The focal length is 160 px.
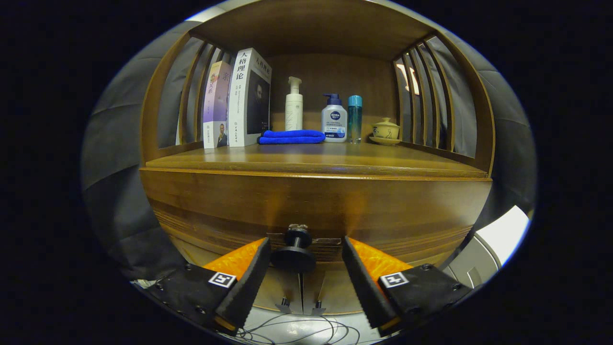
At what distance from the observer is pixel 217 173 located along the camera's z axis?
0.126 m

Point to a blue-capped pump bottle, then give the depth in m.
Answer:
[334, 120], 0.339 m

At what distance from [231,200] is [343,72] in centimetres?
51.4

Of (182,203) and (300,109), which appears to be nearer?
(182,203)

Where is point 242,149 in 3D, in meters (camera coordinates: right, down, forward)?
(-0.111, -0.055, 0.236)

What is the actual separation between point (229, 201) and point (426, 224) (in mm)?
205

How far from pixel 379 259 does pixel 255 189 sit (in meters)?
0.118

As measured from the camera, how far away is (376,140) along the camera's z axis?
373 millimetres

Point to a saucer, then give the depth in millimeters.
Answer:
(385, 142), 357 millimeters

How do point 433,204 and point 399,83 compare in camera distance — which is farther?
point 399,83

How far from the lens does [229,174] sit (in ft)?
0.409

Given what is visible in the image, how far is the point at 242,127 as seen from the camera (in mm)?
263

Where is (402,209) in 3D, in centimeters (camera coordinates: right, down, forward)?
(8.4, 3.2, 12.4)

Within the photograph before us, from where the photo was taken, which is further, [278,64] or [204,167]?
[278,64]

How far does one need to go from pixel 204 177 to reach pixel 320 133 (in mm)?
248

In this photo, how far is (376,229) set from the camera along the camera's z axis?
0.132 meters

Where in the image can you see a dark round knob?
(294, 251)

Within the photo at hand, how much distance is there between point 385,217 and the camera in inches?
5.03

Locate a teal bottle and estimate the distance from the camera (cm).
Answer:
(355, 117), 34.6 cm

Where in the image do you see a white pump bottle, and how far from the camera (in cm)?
(293, 105), 34.0 cm

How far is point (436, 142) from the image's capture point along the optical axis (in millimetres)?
247

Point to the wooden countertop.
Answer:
[316,156]

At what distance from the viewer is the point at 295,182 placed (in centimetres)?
12.2
